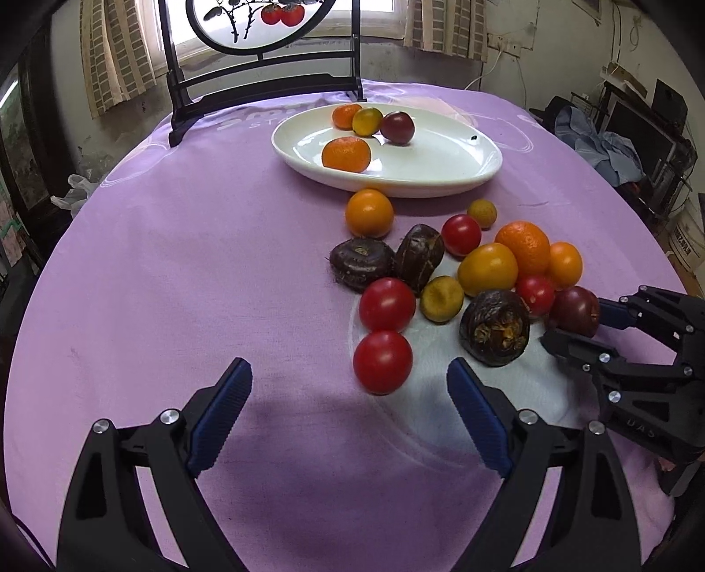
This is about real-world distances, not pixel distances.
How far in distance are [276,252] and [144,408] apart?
0.14m

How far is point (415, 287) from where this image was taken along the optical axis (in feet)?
0.51

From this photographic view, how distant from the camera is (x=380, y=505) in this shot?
98mm

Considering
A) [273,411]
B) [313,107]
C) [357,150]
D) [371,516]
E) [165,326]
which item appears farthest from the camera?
[313,107]

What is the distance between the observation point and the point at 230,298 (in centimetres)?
16.9

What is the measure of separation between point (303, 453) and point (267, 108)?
1.707ft

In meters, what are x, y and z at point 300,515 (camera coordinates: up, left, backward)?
(-0.109, 0.023, -0.095)

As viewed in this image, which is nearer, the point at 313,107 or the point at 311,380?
the point at 311,380

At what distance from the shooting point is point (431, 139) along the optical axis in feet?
1.00

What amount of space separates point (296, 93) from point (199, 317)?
1.475ft

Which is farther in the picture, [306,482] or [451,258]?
[451,258]

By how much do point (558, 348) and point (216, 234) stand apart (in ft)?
0.88

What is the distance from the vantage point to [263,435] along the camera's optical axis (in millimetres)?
120

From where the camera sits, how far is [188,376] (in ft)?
0.45

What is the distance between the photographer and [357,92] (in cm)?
37.7

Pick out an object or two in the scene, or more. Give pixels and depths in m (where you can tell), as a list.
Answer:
- dark plum [398, 128]: 0.269 m
- white oval plate [441, 176]
- black wooden stand [264, 87]: 0.381 m
- tablecloth [154, 286]: 0.174 m

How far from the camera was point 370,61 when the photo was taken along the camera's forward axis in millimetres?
791

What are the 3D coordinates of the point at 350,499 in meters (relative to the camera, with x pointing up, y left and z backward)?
(-0.100, -0.001, -0.101)
